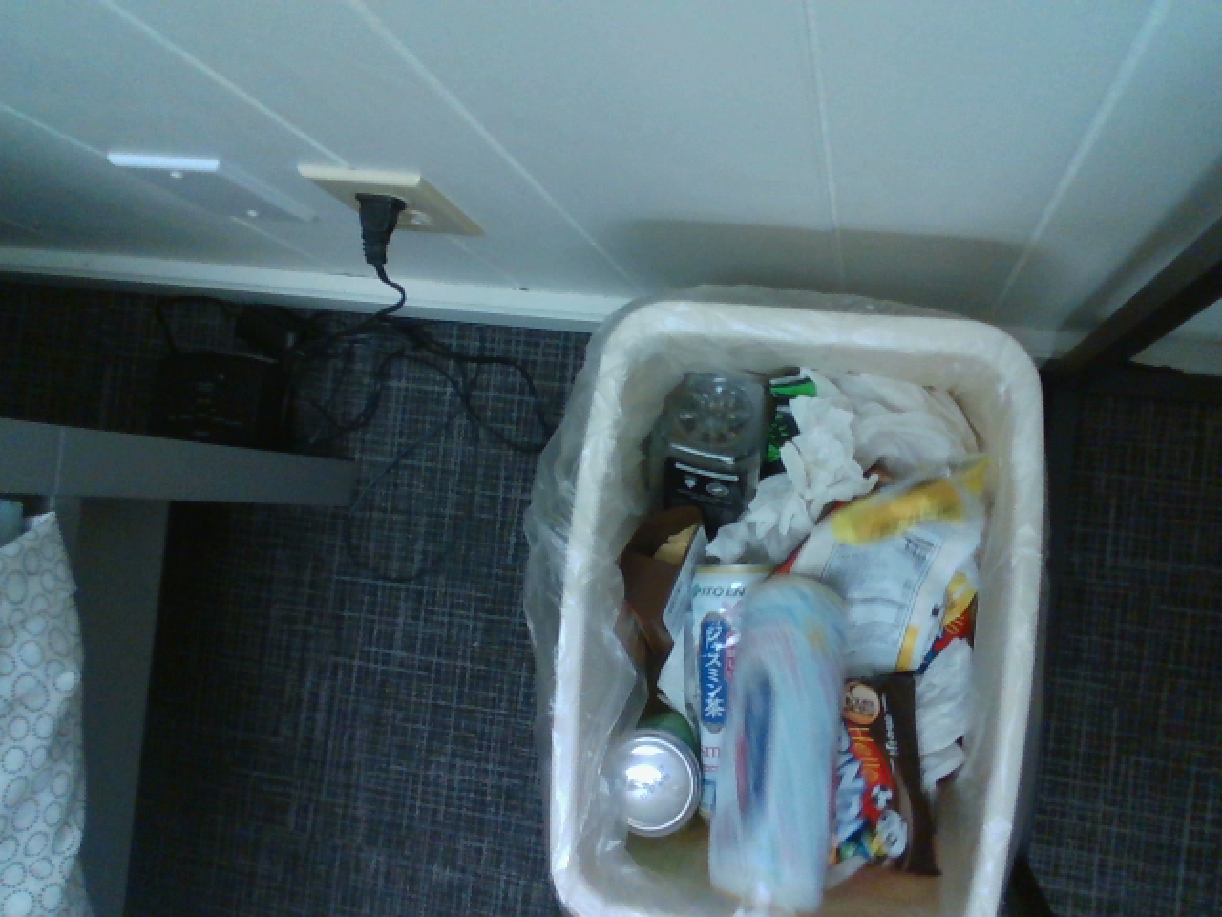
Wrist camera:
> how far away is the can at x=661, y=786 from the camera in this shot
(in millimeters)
693 mm.
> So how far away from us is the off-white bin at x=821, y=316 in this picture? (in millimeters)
648 mm.
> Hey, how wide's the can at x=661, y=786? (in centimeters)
5.0 cm.
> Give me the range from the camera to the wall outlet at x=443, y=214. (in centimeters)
76.3 cm.
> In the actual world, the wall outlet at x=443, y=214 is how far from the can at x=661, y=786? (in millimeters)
388 mm.
